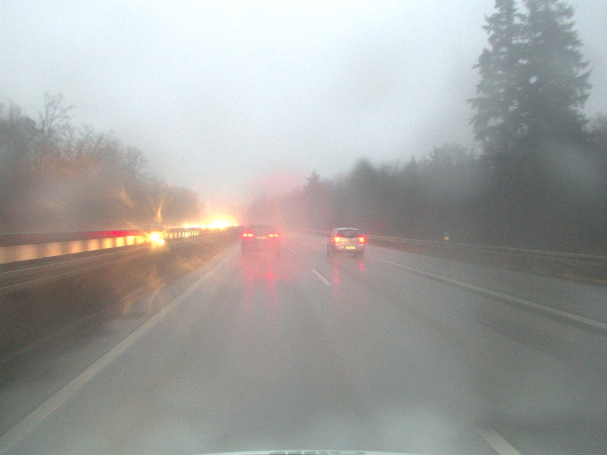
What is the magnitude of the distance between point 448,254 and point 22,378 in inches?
1163

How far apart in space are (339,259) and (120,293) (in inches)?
745

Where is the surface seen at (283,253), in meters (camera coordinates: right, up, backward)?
(-0.92, -1.10, -27.45)

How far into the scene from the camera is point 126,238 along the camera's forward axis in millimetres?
17706

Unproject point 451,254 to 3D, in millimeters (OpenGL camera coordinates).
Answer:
(8079, -1443, -33800)

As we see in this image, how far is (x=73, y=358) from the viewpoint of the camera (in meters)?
7.13

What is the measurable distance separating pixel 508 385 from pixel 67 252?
9.33 m

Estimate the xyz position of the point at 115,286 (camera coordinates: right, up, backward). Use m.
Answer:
(-3.49, -1.04, -11.29)

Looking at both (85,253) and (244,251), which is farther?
(244,251)

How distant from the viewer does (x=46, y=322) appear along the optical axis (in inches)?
302

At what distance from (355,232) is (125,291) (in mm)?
19340

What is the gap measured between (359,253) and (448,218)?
692 cm

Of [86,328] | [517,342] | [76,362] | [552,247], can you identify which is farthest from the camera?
[552,247]

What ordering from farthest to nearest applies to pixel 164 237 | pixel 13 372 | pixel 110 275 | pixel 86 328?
pixel 164 237 > pixel 110 275 > pixel 86 328 > pixel 13 372

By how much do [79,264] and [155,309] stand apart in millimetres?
1822

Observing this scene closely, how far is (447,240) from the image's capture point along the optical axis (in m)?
33.8

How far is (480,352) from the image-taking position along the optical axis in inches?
296

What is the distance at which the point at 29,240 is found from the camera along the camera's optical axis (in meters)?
9.67

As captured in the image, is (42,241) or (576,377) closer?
(576,377)

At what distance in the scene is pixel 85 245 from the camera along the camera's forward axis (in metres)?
13.6

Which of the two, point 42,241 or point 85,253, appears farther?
point 85,253

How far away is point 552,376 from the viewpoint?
21.6ft

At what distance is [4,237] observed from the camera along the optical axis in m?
8.98
